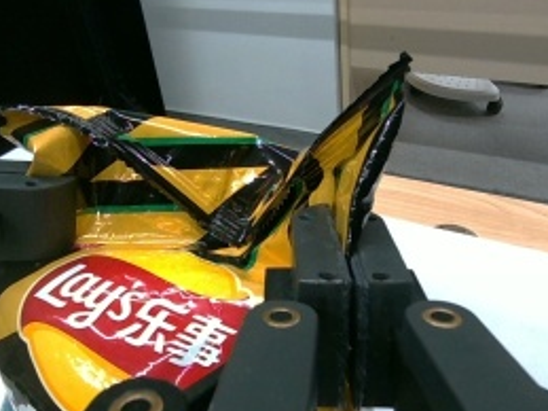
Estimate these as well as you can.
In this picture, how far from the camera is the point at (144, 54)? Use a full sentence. The picture puts the point at (144, 54) at a depth of 4.8 feet.
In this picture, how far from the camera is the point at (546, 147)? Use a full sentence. The picture puts the point at (546, 147) at a depth of 5.0 feet.
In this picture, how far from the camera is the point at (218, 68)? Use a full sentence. The picture puts the point at (218, 68) at a depth of 5.5 feet.
